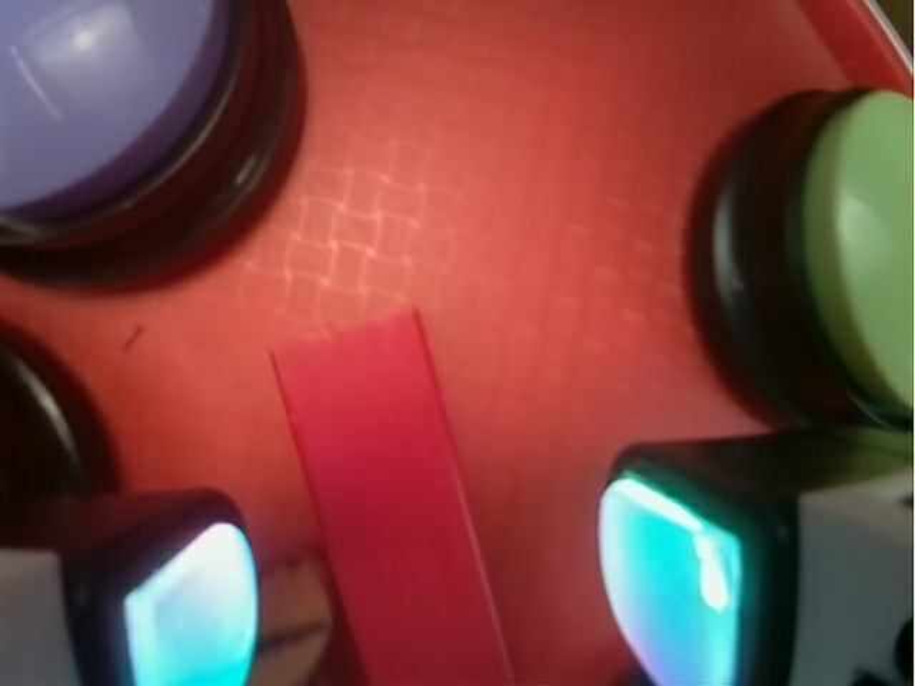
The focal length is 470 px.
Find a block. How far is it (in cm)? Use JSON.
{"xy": [393, 500], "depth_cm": 8.8}
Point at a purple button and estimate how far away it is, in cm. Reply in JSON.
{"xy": [113, 87], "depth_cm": 6.7}
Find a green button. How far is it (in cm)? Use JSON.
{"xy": [849, 259], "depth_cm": 7.8}
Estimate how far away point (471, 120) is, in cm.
10.5
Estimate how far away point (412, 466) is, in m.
0.089
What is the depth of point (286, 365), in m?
0.086
